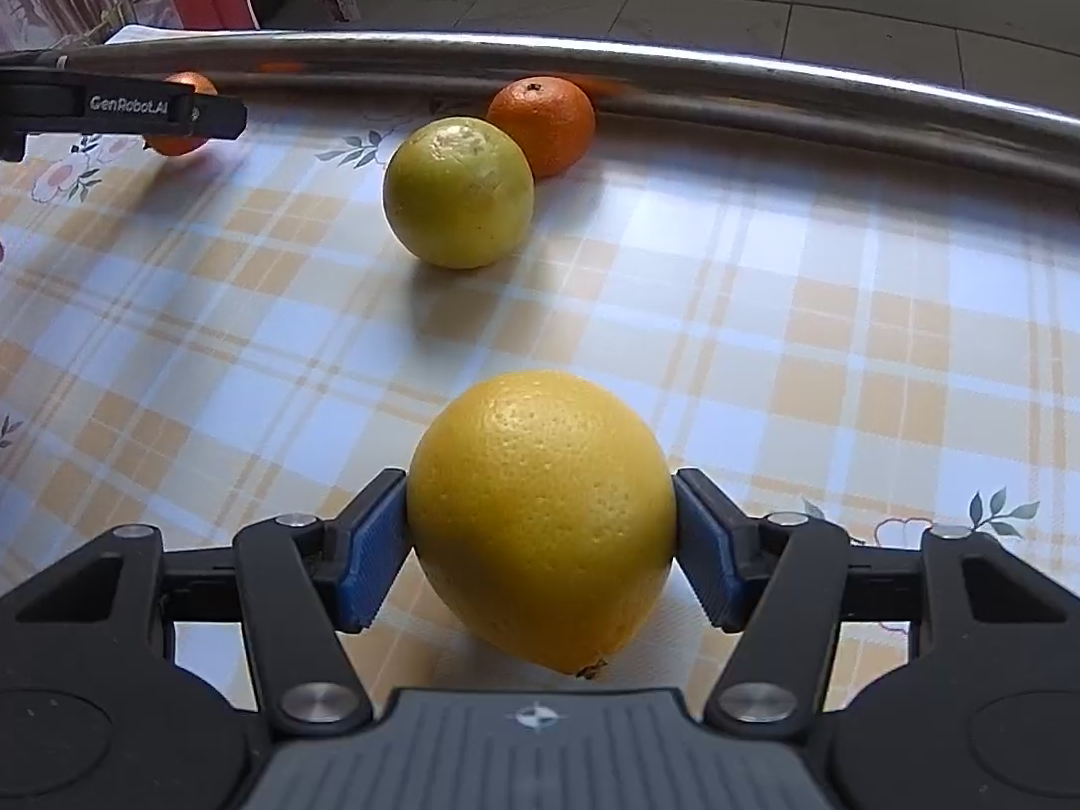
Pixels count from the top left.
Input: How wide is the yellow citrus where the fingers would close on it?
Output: 4.8 centimetres
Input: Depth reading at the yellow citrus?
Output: 11.3 centimetres
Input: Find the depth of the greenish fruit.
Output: 21.7 centimetres
